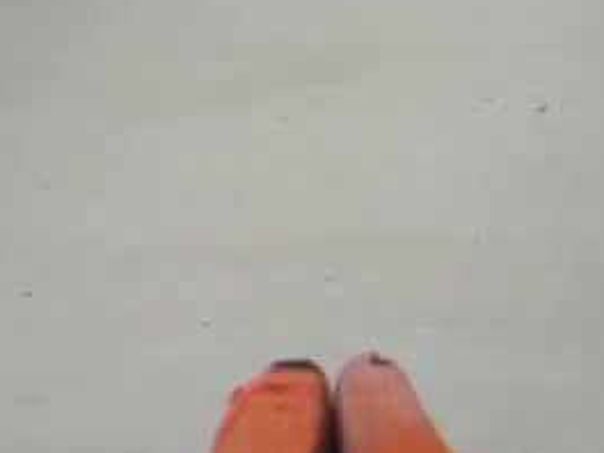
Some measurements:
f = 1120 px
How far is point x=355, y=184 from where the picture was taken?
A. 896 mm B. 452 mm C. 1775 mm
B
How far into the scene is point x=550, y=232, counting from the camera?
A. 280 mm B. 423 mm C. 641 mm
B
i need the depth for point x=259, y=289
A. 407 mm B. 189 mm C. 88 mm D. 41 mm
A
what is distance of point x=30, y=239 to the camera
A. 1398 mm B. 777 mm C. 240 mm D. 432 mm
D
